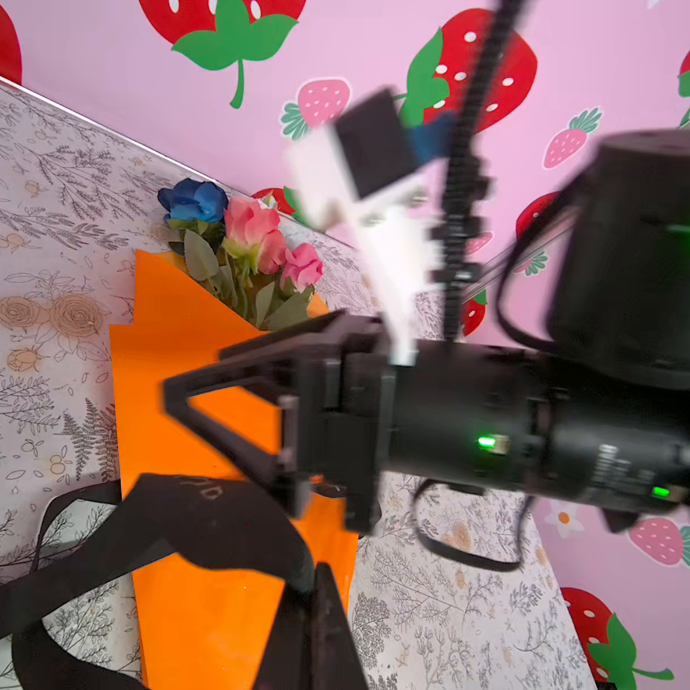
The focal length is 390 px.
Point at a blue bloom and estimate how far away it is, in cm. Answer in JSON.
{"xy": [195, 199], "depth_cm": 41.1}
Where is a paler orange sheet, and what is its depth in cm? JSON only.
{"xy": [206, 612], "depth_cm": 28.2}
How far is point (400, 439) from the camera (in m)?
0.15
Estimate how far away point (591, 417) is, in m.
0.14
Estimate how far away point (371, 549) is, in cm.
43.4
